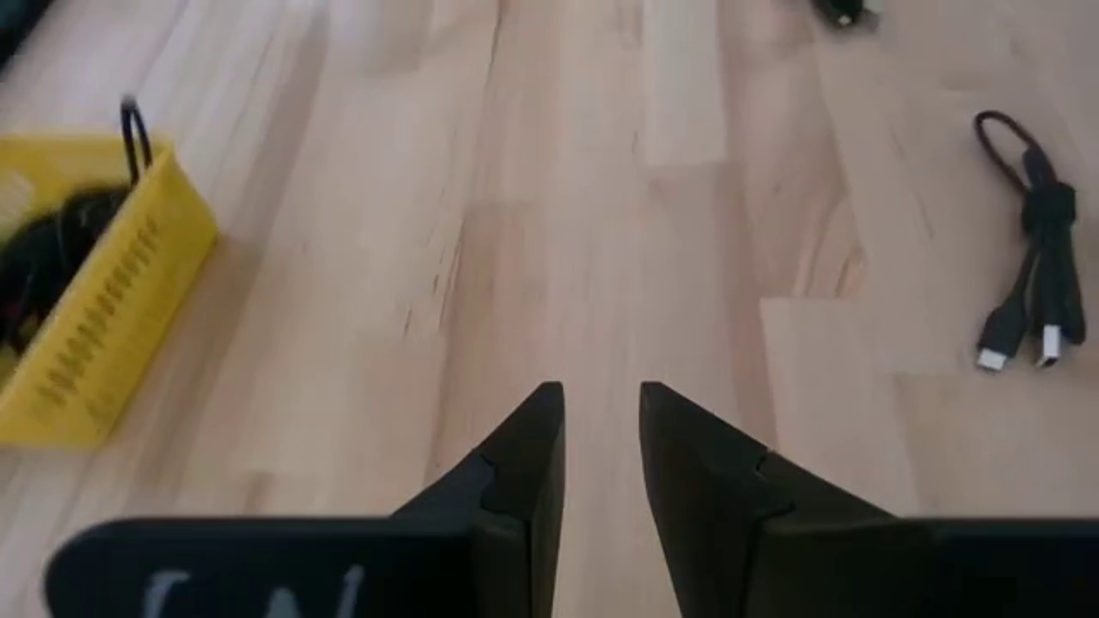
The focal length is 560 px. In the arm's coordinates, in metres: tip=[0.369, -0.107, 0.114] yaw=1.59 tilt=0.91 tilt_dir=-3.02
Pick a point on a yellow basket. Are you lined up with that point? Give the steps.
Yellow basket: pixel (71, 383)
Going straight down, the gripper lands at: (624, 528)
Error right in the image ~ -0.228 m
Error up in the image ~ 0.056 m
Image right, in the arm's axes = (cos(yaw), sin(yaw)) = (cos(1.59), sin(1.59)) = (-0.019, 1.000)
Image up, in the arm's axes = (-sin(yaw), cos(yaw)) = (-1.000, -0.019)
Move = error right * image right + error up * image up = -0.228 * (-0.019, 1.000) + 0.056 * (-1.000, -0.019) = (-0.052, -0.229) m
Target = tip + move = (0.369, -0.107) + (-0.052, -0.229) = (0.317, -0.336) m
Distance to move = sqrt((-0.052)**2 + (-0.229)**2) = 0.235 m
Lined up (within 0.02 m)? 0.235 >= 0.02, so no
